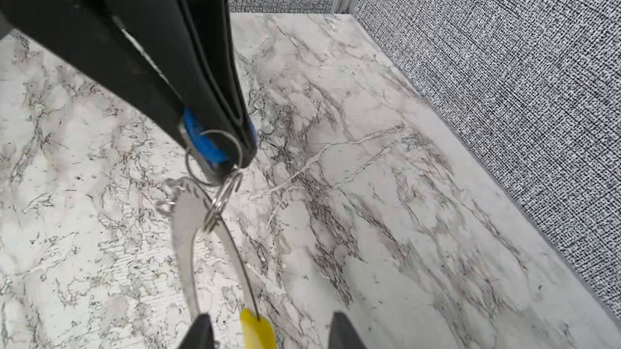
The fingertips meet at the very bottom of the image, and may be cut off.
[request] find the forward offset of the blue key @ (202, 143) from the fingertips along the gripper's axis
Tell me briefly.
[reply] Roughly 3.5 cm ahead of the tips.
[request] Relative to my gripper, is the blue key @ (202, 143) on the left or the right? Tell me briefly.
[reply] left
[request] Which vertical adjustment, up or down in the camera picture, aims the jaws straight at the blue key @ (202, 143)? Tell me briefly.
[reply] The gripper should go up.
